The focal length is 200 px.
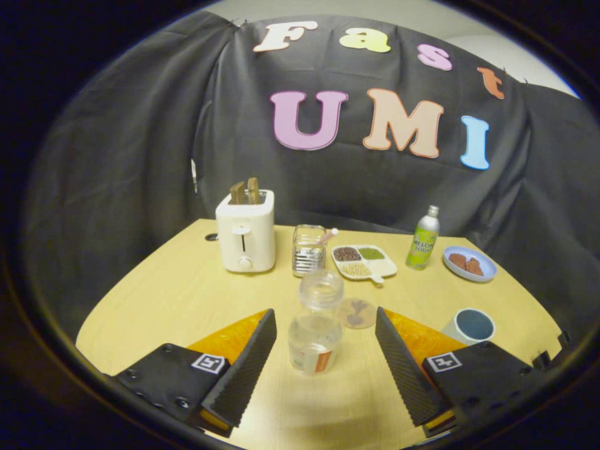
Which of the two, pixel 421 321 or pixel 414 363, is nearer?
pixel 414 363

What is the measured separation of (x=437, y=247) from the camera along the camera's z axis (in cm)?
60.8

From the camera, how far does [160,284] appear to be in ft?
1.190

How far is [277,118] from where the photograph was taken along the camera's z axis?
677 millimetres

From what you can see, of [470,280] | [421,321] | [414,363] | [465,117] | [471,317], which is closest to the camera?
[414,363]

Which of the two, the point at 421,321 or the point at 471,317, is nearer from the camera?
the point at 471,317

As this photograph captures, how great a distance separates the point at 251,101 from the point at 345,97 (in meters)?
0.361

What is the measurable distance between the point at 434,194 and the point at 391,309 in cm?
63.3

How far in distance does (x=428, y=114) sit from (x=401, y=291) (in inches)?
30.73

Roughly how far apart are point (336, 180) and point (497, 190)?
2.552ft

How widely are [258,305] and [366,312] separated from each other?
20.6 centimetres

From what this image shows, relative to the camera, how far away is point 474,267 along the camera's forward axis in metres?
0.427

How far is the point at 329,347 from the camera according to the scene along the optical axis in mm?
169

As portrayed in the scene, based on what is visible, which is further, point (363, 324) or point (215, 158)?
point (215, 158)

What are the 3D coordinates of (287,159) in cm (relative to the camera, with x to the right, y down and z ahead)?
(-5.2, -28.4, 73.5)

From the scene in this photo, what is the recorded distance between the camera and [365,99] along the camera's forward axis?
2.005 ft

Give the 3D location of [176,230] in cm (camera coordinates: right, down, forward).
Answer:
(-48.5, 1.7, 69.4)

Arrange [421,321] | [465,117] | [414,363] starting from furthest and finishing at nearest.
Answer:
[465,117] → [421,321] → [414,363]

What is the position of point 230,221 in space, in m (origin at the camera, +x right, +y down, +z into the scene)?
(-0.136, -0.009, 0.385)

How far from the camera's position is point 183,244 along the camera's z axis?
556 millimetres

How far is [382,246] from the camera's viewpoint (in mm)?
600

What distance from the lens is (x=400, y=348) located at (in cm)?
7.8

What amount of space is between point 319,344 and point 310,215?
0.672 meters
